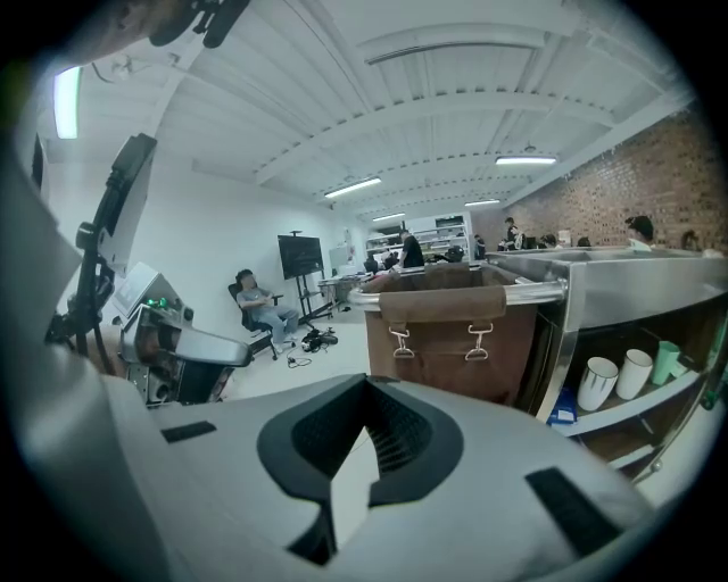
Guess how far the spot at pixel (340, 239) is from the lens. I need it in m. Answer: around 5.09 m
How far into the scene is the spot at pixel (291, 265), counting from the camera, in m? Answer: around 3.34 m
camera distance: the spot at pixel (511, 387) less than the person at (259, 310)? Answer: yep
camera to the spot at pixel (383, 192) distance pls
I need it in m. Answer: around 4.48 m
